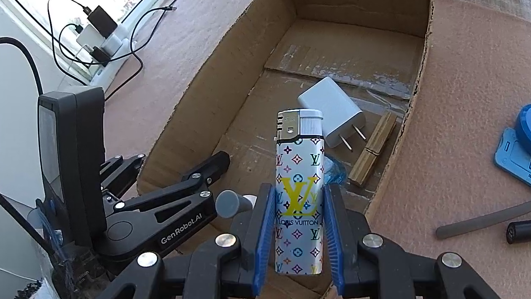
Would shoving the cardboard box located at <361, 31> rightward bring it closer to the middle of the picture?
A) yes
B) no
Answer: B
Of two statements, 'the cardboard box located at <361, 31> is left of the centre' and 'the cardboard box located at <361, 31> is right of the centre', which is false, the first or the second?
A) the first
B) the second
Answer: A
